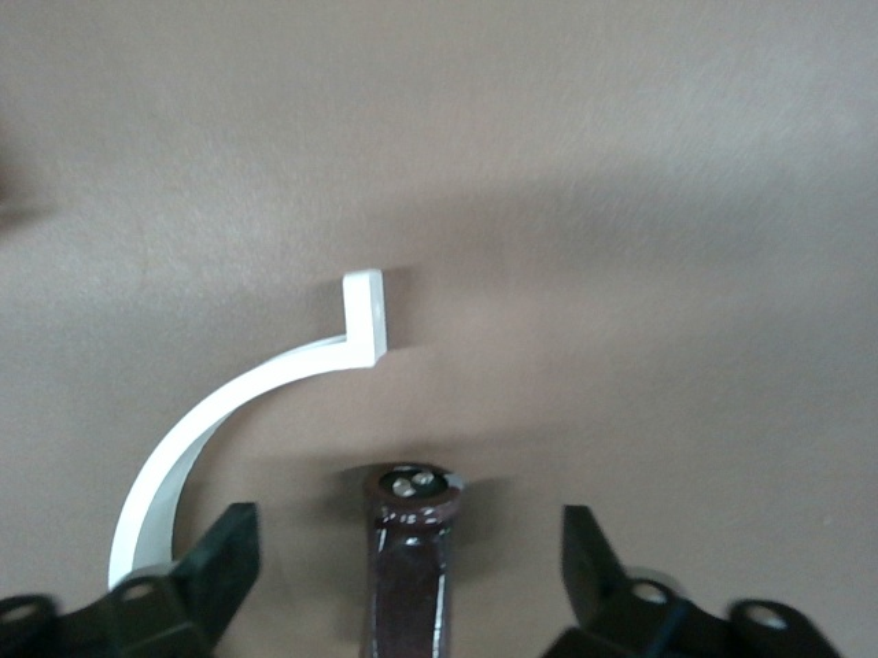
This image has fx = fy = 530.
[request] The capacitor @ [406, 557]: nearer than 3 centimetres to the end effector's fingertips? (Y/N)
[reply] Y
